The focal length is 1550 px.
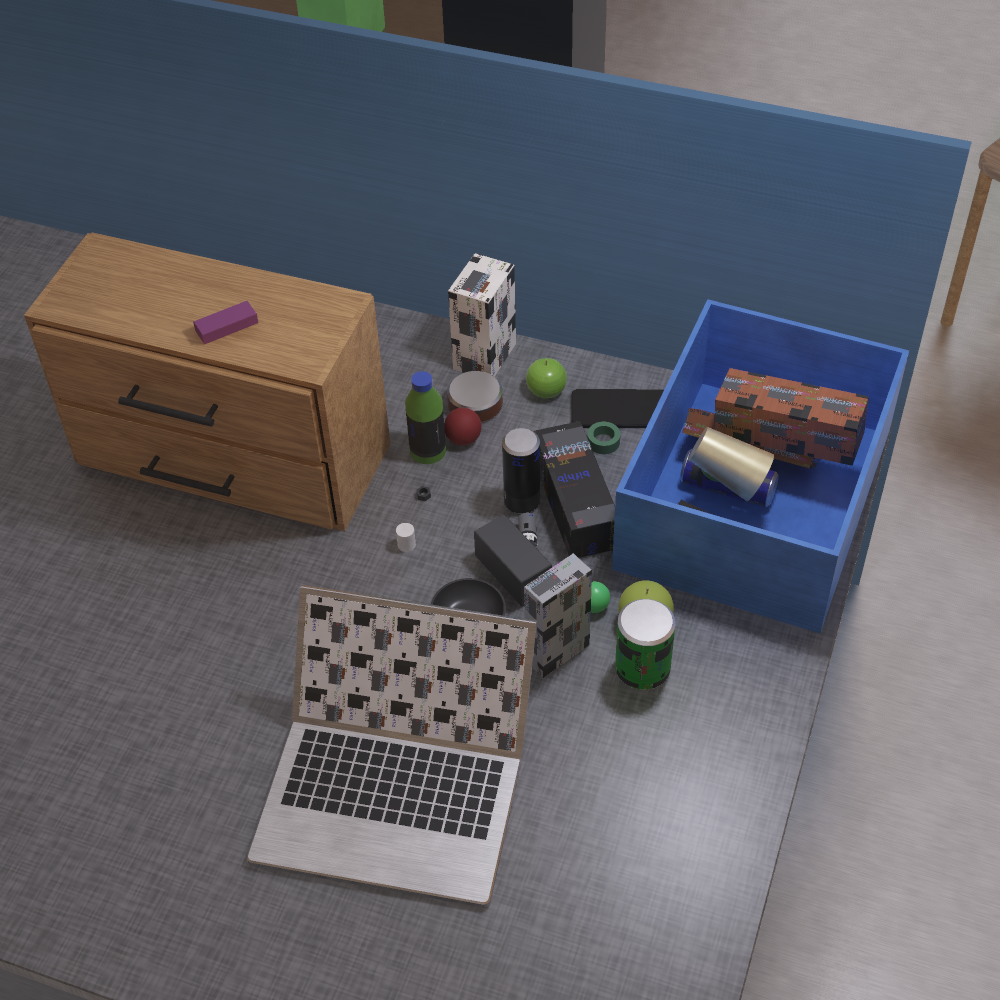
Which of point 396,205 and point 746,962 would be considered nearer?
point 746,962

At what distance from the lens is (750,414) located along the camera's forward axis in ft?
7.13

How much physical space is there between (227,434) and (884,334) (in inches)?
44.20

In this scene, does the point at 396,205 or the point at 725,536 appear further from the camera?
the point at 396,205

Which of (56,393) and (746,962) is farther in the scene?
(56,393)

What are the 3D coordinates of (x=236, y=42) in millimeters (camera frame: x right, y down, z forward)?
(-440, -765, 2594)

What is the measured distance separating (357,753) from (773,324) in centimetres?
86.8

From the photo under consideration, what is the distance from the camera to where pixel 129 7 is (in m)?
2.62

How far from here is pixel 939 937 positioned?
2.60 m

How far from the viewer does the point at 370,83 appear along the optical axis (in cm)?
256.1

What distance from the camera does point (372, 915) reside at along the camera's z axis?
185.8 cm

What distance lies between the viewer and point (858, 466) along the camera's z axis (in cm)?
229.5

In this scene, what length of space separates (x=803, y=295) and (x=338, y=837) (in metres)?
1.23

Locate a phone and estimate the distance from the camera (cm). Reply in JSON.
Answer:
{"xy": [614, 406], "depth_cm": 237.8}

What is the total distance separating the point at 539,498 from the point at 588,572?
30.0cm

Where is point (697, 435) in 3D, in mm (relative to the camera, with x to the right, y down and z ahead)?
(286, -94, 2250)

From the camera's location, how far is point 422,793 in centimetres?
194.8

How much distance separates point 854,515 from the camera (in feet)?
6.80

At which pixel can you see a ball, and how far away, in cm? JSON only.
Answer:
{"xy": [462, 426], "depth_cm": 230.2}
